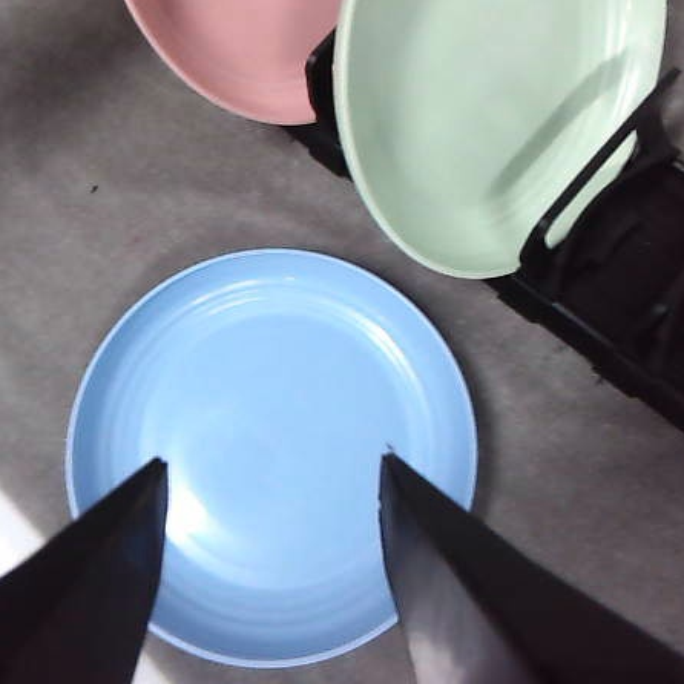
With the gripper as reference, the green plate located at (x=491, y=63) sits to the right.
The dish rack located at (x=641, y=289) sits three hundred five millimetres from the gripper's fingertips.
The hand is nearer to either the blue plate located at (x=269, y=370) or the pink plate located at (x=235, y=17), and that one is the blue plate.
